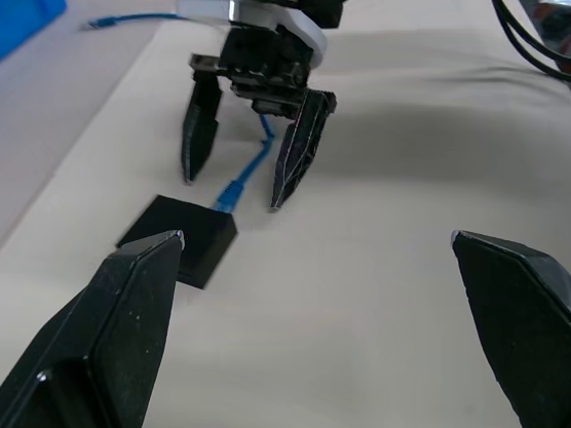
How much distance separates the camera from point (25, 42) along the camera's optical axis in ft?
1.49

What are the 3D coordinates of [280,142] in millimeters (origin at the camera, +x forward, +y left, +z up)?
(297, 3, 52)

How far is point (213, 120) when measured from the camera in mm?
286

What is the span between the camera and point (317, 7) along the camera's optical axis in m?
0.22

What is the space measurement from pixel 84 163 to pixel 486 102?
0.31 meters

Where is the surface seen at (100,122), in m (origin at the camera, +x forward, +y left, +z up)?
(0.335, 0.153, 0.076)

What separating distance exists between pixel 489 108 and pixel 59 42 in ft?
1.45

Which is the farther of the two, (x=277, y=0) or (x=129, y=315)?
(x=277, y=0)

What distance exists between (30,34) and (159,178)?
0.32m

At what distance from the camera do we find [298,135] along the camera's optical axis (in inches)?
9.64

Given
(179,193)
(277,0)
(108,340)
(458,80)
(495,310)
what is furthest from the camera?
(458,80)

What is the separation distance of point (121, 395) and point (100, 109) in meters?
0.34

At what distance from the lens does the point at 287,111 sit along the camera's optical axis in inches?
10.35

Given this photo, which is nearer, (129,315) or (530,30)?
(129,315)

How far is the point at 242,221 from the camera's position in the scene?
24.9 cm

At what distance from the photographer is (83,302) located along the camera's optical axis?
6.6cm

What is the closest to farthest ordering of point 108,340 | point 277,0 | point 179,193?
point 108,340 < point 277,0 < point 179,193

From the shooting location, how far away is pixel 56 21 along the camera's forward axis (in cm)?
48.6

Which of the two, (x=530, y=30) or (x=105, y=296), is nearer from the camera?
(x=105, y=296)

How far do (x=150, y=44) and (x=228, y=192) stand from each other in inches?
10.01

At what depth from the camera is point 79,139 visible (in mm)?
322

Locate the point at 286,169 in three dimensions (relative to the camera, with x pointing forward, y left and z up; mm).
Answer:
(244, 0, 26)

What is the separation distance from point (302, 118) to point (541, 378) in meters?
0.20
